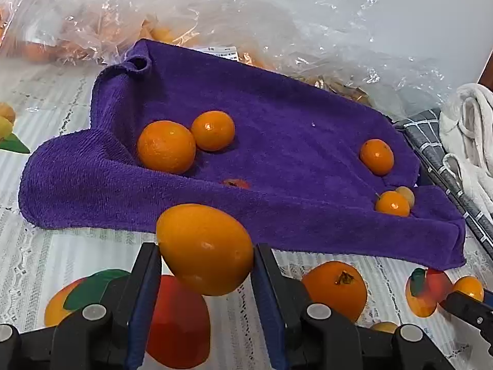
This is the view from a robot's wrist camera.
Input: Determine whether the oval orange fruit at (165, 147) is down or up from the purple towel at (165, 75) in the image.
(A) down
(B) up
Output: A
Input: If someone dragged the purple towel at (165, 75) to the egg-shaped orange fruit at (205, 247), would that drag bring the object closer to the camera or farther from it?
(A) closer
(B) farther
Output: A
Input: From what you can see on screen, is the egg-shaped orange fruit at (205, 247) up or down from the purple towel at (165, 75)?
(A) up
(B) down
Output: B
Input: Is the measured width of the egg-shaped orange fruit at (205, 247) above 0.019 m?
(A) Yes
(B) No
Output: A
Input: Must the purple towel at (165, 75) go left or right to be in the horizontal centre of the picture?
(A) right
(B) left
Output: A
Input: To end up at the purple towel at (165, 75), does the oval orange fruit at (165, 147) have to move farther from the camera or closer to it?
(A) closer
(B) farther
Output: B
